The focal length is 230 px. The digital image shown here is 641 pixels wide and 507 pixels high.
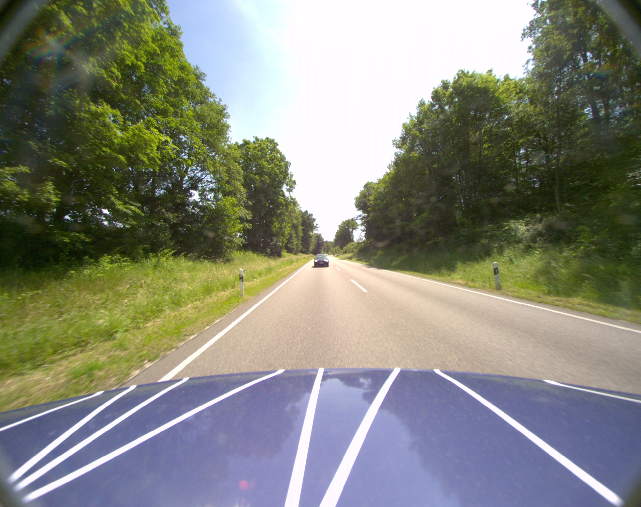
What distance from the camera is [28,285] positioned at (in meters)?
6.39

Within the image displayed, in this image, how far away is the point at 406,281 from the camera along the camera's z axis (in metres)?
12.6

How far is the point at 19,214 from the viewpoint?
7875mm

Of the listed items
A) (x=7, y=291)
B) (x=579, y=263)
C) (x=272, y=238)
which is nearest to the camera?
(x=7, y=291)

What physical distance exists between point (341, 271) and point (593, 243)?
14950 millimetres

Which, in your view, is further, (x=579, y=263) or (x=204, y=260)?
(x=204, y=260)

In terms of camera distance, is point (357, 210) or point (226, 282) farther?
point (357, 210)

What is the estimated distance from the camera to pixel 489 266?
14.3 m

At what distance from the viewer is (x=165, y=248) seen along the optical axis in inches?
575

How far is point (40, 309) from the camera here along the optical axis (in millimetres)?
5537

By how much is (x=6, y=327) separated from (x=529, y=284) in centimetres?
1685

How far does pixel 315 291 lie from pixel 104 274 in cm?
833

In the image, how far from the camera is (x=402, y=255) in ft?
111

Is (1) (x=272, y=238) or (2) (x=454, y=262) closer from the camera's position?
(2) (x=454, y=262)

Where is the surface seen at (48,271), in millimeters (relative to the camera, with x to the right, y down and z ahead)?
(-9607, 533, 7915)

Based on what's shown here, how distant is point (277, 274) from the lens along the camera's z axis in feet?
61.4

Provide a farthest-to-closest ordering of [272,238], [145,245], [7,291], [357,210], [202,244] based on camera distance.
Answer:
[357,210], [272,238], [202,244], [145,245], [7,291]

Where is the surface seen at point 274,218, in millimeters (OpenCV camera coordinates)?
(-7255, -5814, 34900)

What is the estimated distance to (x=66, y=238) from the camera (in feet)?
24.5

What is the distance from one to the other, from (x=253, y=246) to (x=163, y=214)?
20.7 m

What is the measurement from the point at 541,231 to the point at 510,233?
5.68 feet

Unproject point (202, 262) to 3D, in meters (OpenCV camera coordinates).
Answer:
(-8.85, 0.45, 16.67)

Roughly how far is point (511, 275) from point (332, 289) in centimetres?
895
